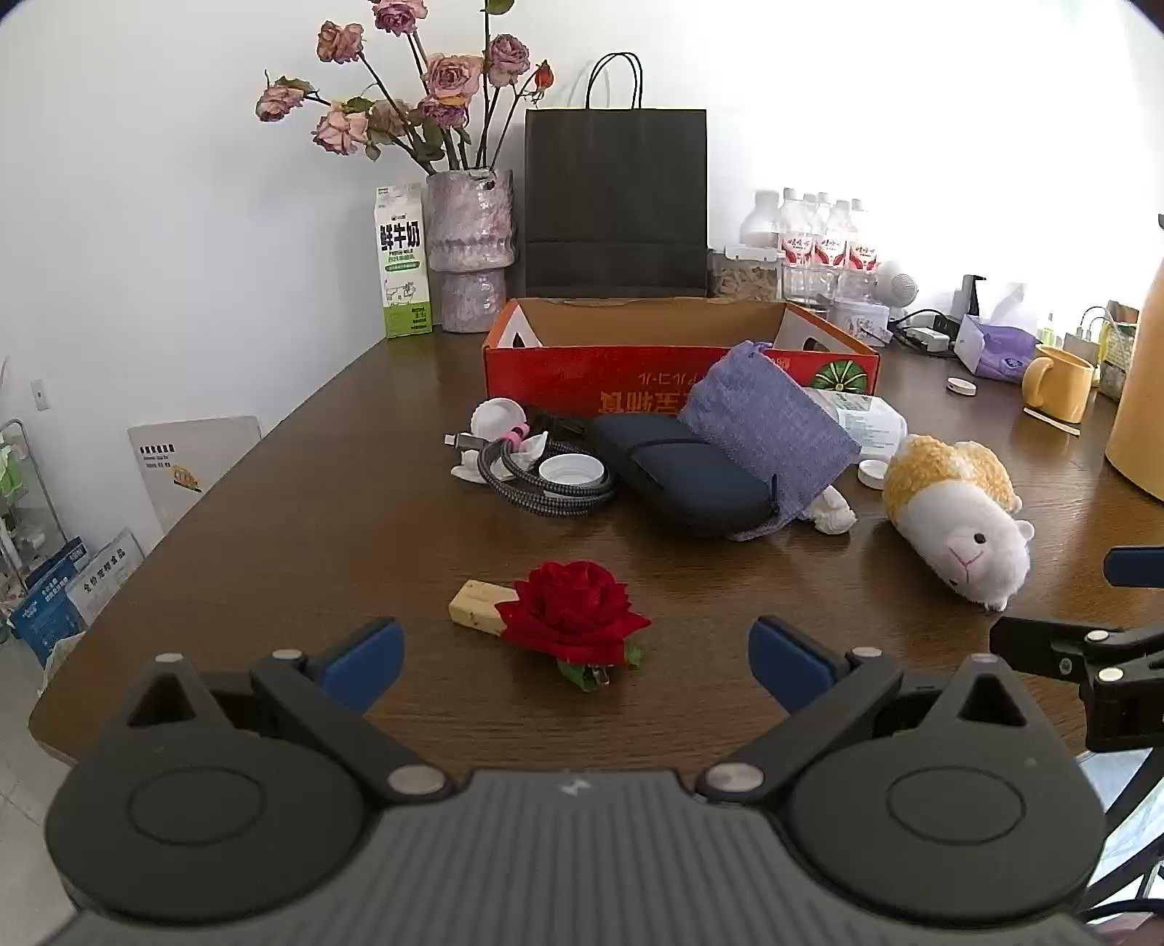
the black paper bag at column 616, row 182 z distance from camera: 0.66m
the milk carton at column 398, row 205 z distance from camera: 0.69m
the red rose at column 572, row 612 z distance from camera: 0.21m
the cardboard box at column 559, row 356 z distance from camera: 0.40m
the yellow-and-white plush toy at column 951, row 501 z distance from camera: 0.24m
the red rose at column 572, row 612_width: 0.05m
